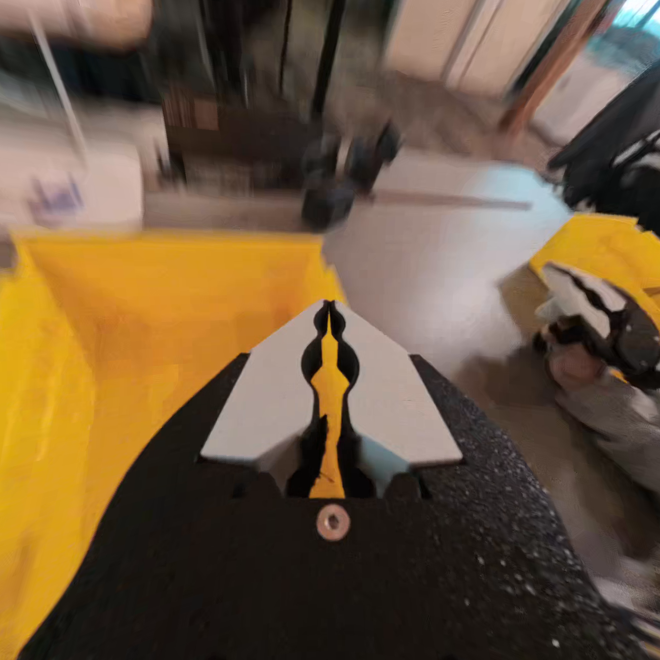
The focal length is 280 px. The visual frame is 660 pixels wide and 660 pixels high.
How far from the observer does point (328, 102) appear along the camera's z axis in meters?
2.232

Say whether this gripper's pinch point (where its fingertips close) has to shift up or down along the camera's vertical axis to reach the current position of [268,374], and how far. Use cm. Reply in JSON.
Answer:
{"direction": "down", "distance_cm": 2.9}

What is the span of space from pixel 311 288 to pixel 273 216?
19.7 centimetres

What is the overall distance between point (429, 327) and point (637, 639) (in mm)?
315

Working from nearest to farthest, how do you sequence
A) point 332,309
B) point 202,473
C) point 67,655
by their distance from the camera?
point 67,655
point 202,473
point 332,309

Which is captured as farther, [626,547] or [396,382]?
[626,547]

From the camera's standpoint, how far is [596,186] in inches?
67.88

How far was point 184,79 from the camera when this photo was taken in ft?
5.876

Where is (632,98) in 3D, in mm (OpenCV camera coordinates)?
(1673, -1281, 1532)

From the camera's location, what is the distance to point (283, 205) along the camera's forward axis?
0.426 metres

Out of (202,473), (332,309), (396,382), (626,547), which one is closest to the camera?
(202,473)

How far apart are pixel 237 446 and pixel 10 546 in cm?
17.0

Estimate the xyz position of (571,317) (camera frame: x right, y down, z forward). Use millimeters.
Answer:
(285, -15, 327)

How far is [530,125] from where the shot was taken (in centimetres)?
356.8

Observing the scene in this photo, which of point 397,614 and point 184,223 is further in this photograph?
point 184,223

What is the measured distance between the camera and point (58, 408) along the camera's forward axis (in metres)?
0.187

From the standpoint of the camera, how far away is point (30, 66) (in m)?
1.368

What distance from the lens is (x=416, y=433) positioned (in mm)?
70

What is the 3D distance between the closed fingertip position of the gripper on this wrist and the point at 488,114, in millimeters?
4515

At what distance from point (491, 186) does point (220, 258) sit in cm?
73.3

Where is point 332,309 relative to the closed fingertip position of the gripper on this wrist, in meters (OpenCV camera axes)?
(0.001, 0.006, -0.021)

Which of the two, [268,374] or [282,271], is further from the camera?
[282,271]

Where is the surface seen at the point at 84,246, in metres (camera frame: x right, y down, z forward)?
(-0.170, -0.058, 0.191)

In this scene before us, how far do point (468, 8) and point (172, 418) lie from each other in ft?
16.485

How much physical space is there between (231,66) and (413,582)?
260.5 cm

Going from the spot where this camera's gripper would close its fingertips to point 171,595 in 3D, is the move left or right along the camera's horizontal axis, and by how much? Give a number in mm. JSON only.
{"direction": "left", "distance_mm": 24}

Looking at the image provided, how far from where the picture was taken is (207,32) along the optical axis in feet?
4.852
